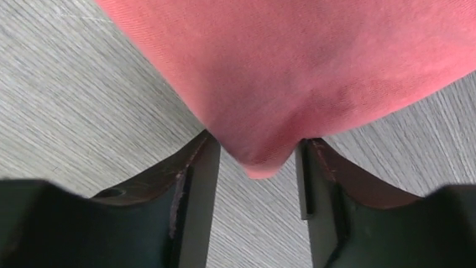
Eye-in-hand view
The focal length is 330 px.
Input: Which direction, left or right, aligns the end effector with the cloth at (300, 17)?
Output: right
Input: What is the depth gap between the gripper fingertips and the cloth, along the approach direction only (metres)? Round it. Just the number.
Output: 0.01
